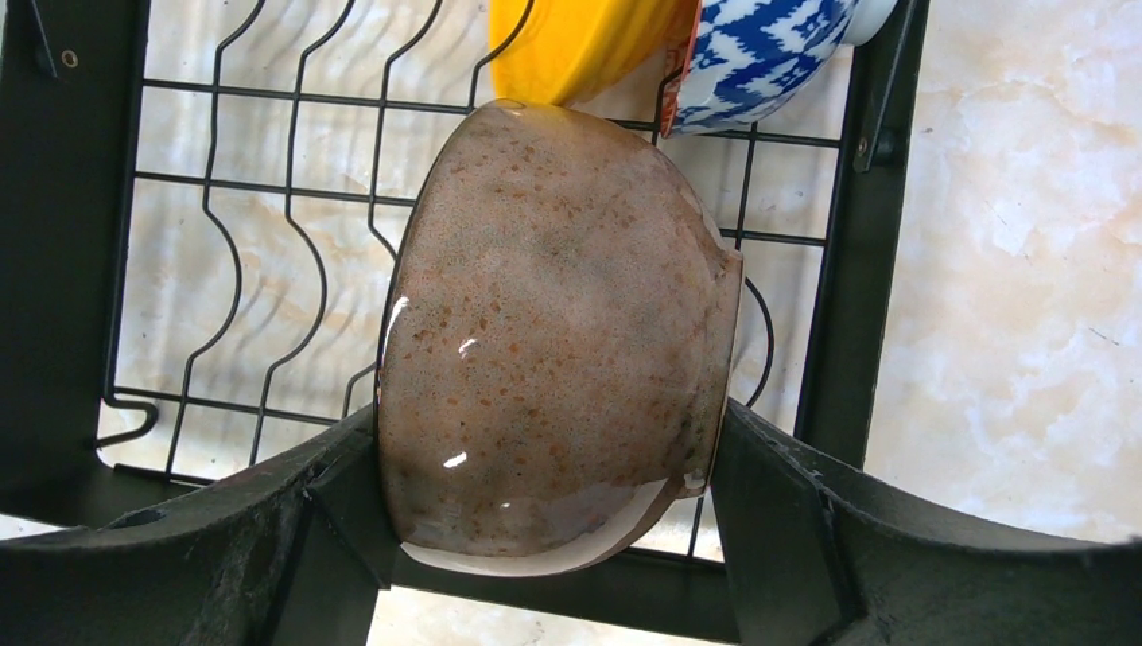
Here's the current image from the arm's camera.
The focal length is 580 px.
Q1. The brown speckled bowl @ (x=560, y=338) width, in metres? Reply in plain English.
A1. To fit around the brown speckled bowl @ (x=560, y=338), the fingers should spread 0.068 m.

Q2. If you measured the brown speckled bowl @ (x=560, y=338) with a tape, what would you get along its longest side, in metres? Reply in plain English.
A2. The estimate for the length of the brown speckled bowl @ (x=560, y=338) is 0.096 m.

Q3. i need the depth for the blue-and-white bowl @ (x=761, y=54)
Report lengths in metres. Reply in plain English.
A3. Measured from the camera, the blue-and-white bowl @ (x=761, y=54) is 0.145 m away.

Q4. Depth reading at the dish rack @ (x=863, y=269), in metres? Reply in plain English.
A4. The dish rack @ (x=863, y=269) lies at roughly 0.181 m from the camera.

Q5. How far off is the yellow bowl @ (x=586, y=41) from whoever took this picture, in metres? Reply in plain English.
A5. The depth at the yellow bowl @ (x=586, y=41) is 0.141 m.

